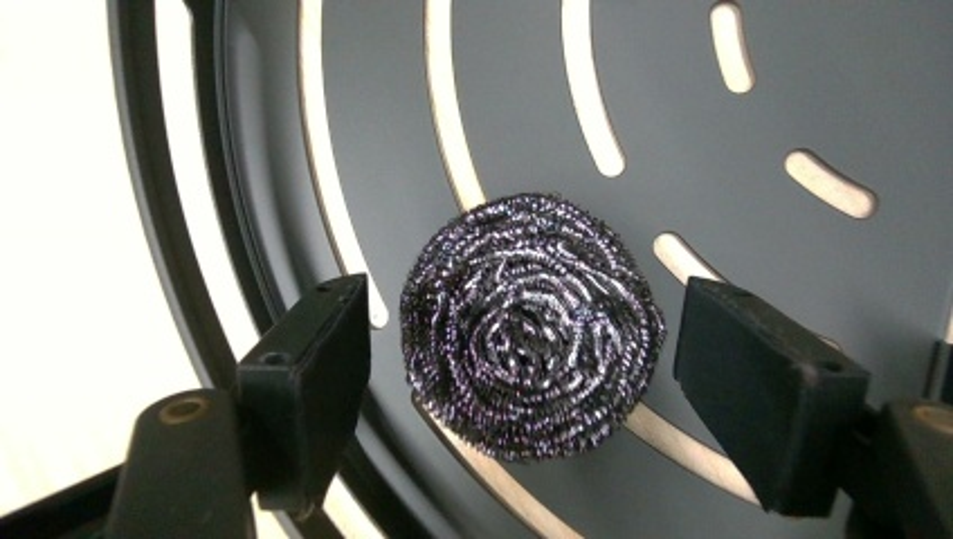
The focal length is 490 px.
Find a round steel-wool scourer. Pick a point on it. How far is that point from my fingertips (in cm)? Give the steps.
Where the fingertips would meet: at (514, 297), depth ≈ 11.2 cm
Round steel-wool scourer: at (533, 324), depth ≈ 10.2 cm
Ahead = object depth − fingertip depth = 10.2 − 11.2 = -1.0 cm
Right of the fingertips ≈ 0.3 cm
Down from the fingertips ≈ 0.5 cm
Straight-line distance = √(ahead² + right² + down²) = √((-1.0)² + 0.3² + 0.5²) = 1.2 cm
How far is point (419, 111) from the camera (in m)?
0.146
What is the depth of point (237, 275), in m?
0.152
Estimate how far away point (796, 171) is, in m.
0.132
